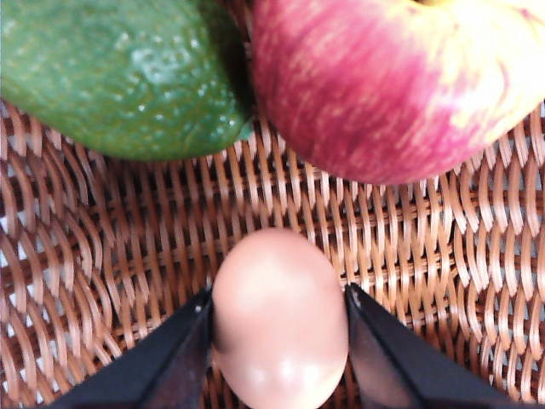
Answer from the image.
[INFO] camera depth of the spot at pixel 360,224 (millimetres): 144
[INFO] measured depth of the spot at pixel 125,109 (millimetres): 89
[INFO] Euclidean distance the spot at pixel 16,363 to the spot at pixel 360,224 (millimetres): 116
